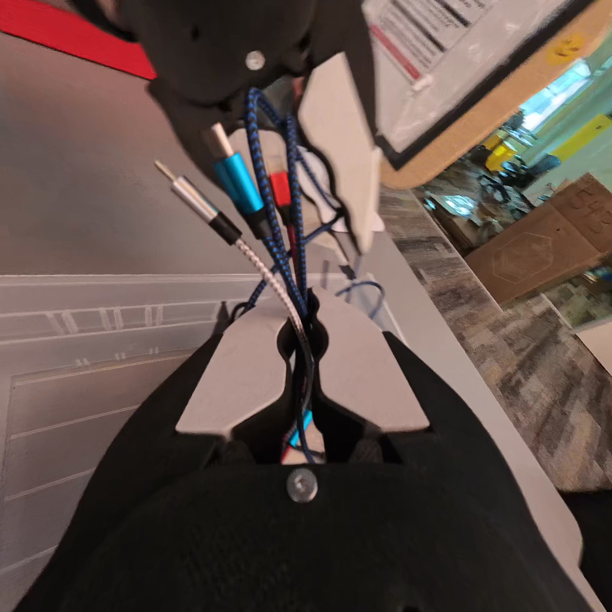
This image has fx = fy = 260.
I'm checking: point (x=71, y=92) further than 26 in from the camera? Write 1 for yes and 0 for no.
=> 0
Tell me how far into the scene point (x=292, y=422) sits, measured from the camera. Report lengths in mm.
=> Roughly 82 mm from the viewpoint.
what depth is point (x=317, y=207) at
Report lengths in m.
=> Roughly 0.135 m.
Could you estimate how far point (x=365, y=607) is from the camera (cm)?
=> Looks like 3.7 cm.
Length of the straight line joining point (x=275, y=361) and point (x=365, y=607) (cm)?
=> It comes to 5.7 cm.
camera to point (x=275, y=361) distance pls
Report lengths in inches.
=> It's about 3.3 in away.
